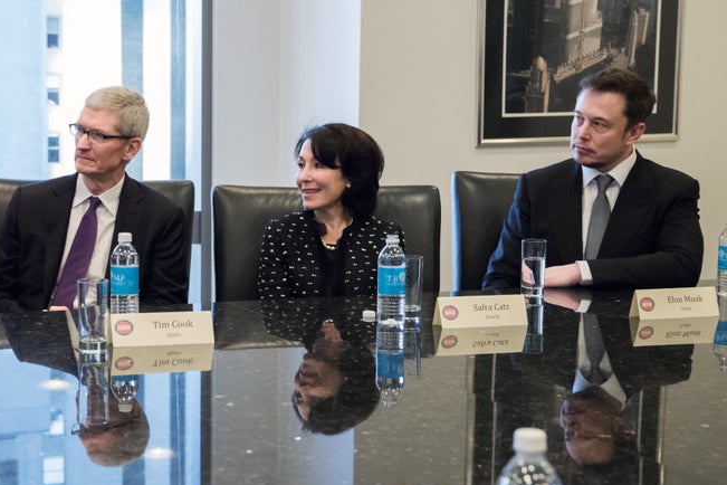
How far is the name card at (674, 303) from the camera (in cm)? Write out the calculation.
Edge pixels: (630, 306), (717, 301)
Physical size ≈ 21.8 cm
Apparent size = √((717 - 630)² + (306 - 301)²) = 87 px
Focal length ≈ 1070 px
Depth = focal length × physical size / apparent size = 1070 × 21.8 / 87 = 268.1 cm
